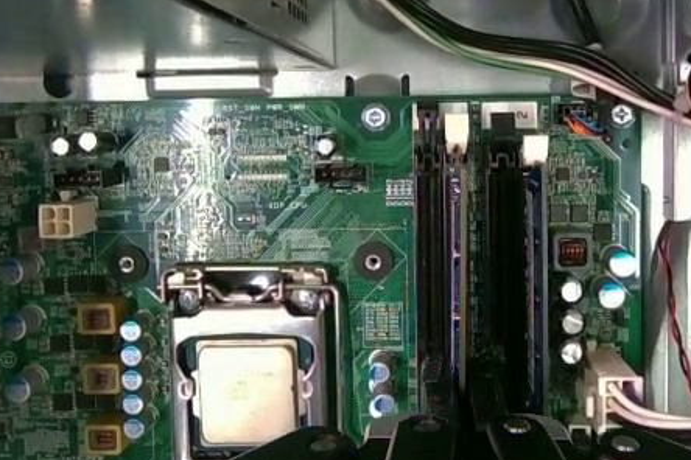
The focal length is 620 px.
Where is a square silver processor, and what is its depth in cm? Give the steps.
Pixel: (248, 378)
Edges: (196, 393), (299, 393)
Size in the image = 299 − 196 = 103 px
Real size ≈ 3.1 cm
Depth = focal length × real size / size in the image = 620 × 3.1 / 103 = 18.7 cm
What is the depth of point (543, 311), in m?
0.170
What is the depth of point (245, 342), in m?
0.182
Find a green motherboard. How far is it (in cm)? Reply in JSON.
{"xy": [72, 212], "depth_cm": 17.4}
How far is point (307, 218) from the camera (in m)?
0.185
